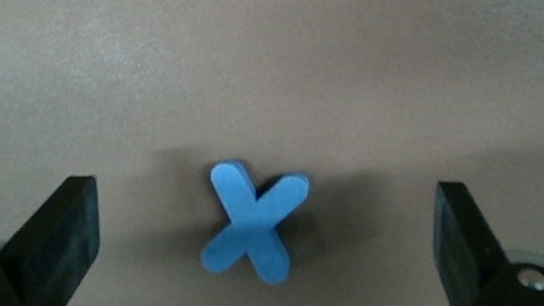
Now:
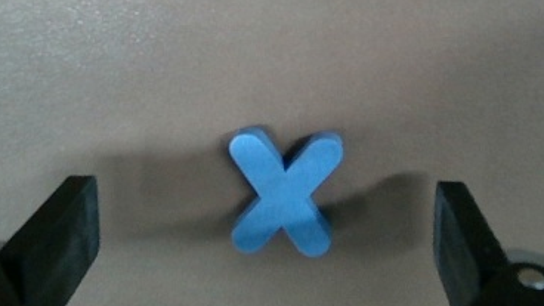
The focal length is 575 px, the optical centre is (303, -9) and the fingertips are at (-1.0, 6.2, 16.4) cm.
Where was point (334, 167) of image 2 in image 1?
[299, 204]
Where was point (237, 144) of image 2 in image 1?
[217, 171]
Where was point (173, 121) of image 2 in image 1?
[166, 146]
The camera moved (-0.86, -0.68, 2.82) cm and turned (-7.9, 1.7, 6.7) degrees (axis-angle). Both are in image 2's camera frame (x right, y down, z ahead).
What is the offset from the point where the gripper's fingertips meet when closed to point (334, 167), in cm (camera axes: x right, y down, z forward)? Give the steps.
In image 1: (299, 204)
Lens distortion: small
With the camera's turn undone = (299, 204) rotated by (7.9, -1.7, -6.7) degrees = (302, 118)
Parallax in y = 118 - 167 = -49 px
Pixels from centre = 118 - (-9) = 127 px
Depth = (focal length * move down - pixels from centre * move ahead) / parallax = (575 * (-0.68) - 127 * 2.82) / (-49) = (-391 - 358.14) / (-49) = -749.14 / (-49) = 15.3 cm
Right of the camera = (x - centre x) * depth / focal length = (334 - 303) * 15.3 / 575 = 0.8 cm
Down from the camera = (y - centre y) * depth / focal length = (167 - (-9)) * 15.3 / 575 = 4.7 cm
From the fingertips = (right, down, depth) - fingertips = (0.8, 4.7, 15.3) - (-1.0, 6.2, 16.4) = (1.8, -1.5, -1.1) cm
Between the fingers? maybe
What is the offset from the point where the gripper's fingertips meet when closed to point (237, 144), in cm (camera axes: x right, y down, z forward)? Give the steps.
In image 1: (217, 171)
Lens distortion: small
With the camera's turn undone = (217, 171) rotated by (7.9, -1.7, -6.7) degrees = (219, 97)
Parallax in y = 97 - 144 = -47 px
Pixels from centre = 97 - (-9) = 106 px
Depth = (focal length * move down - pixels from centre * move ahead) / parallax = (575 * (-0.68) - 106 * 2.82) / (-47) = (-391 - 298.92) / (-47) = -689.92 / (-47) = 14.7 cm
Right of the camera = (x - centre x) * depth / focal length = (237 - 303) * 14.7 / 575 = -1.7 cm
Down from the camera = (y - centre y) * depth / focal length = (144 - (-9)) * 14.7 / 575 = 3.9 cm
From the fingertips = (right, down, depth) - fingertips = (-1.7, 3.9, 14.7) - (-1.0, 6.2, 16.4) = (-0.7, -2.3, -1.7) cm
Between the fingers? no
